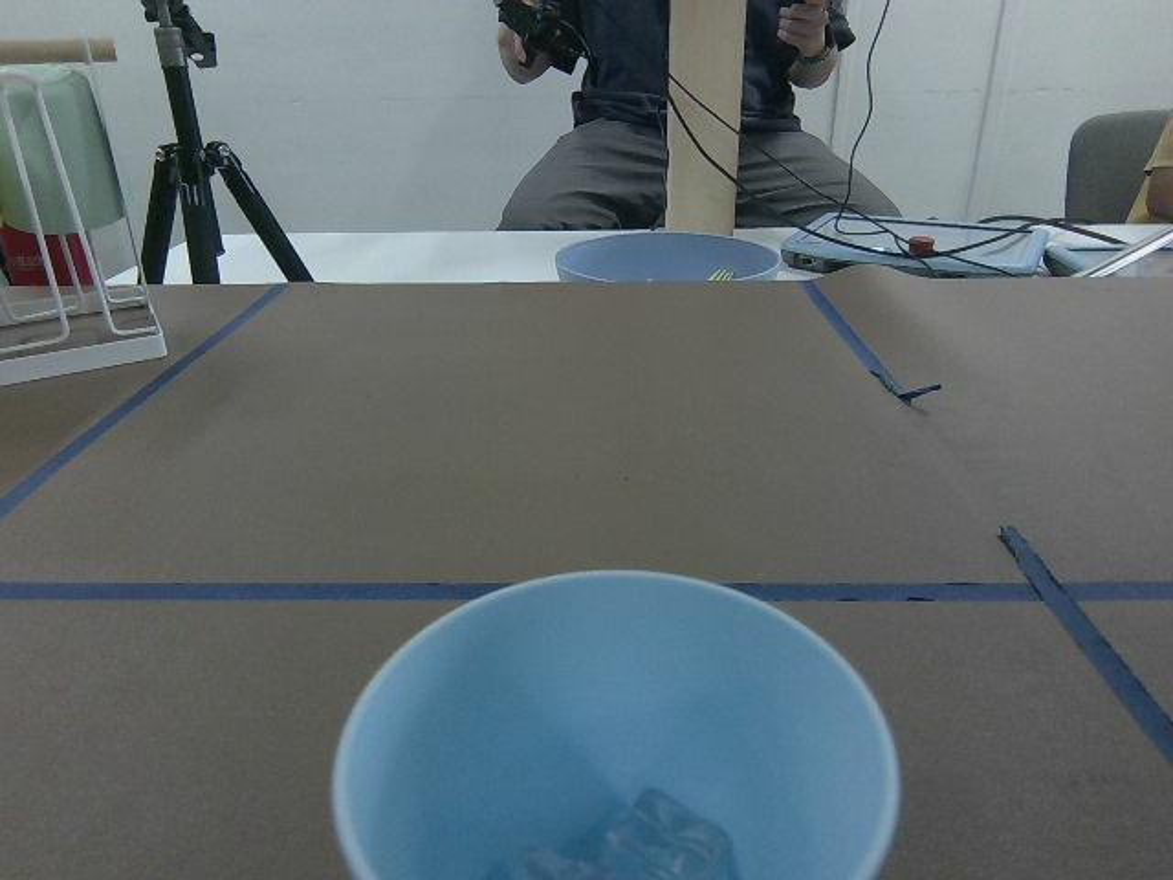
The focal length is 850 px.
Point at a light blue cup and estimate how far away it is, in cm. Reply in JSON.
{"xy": [563, 695], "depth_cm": 16.0}
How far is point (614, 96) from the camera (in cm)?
154.1
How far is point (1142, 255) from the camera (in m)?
0.93
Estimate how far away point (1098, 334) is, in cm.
53.0
